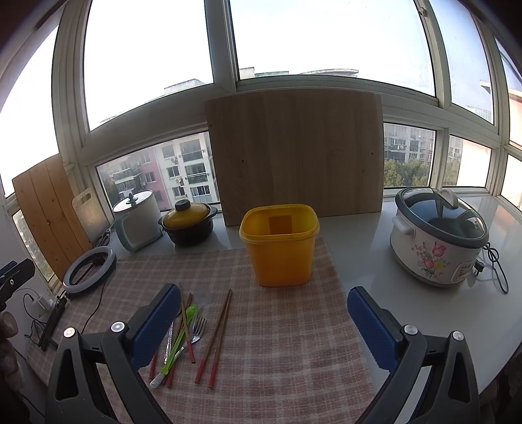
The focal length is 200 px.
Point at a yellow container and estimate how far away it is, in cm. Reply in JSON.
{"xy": [272, 224], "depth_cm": 44.9}
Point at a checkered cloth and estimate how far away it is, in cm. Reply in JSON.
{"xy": [292, 362], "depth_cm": 26.8}
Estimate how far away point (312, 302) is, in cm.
37.1
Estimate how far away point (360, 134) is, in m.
0.523
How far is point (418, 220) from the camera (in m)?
0.311
